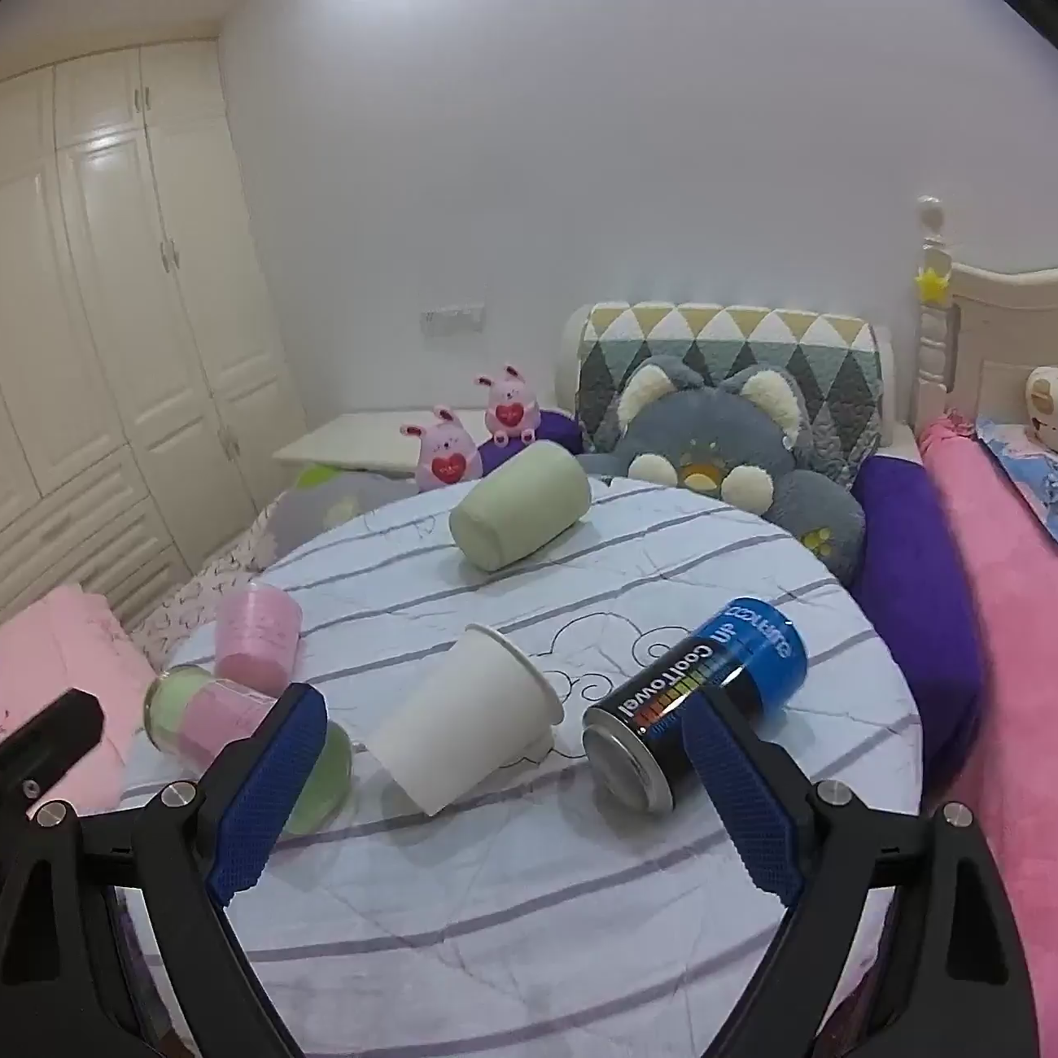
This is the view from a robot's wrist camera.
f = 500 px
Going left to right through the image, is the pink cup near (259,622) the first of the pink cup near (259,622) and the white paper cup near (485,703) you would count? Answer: yes
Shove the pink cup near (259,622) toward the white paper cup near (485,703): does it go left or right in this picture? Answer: right
